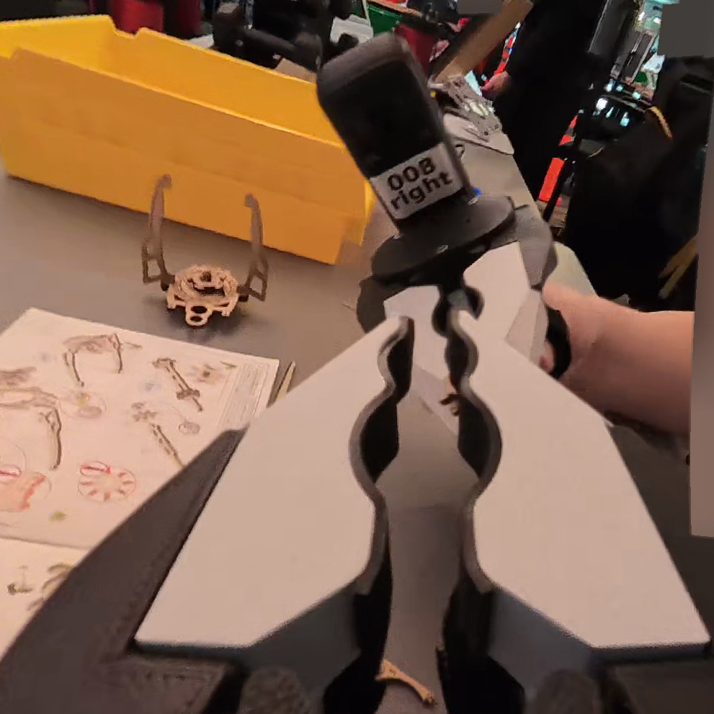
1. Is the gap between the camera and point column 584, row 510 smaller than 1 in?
no
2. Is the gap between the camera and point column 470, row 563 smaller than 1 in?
no
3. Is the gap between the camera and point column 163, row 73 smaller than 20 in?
no
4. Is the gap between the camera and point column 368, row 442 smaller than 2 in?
no
